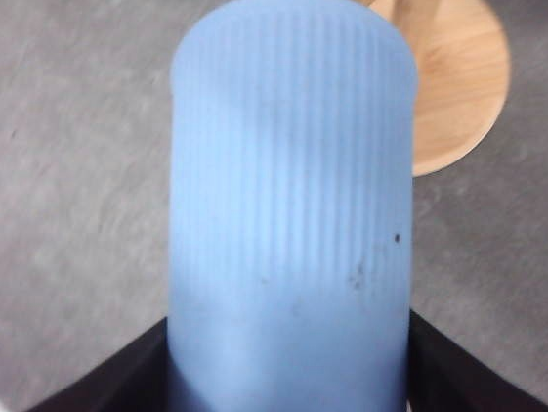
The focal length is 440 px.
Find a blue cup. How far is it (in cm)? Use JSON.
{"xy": [293, 83], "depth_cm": 8.8}
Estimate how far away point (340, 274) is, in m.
0.09
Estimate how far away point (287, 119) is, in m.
0.09
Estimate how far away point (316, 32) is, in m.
0.09
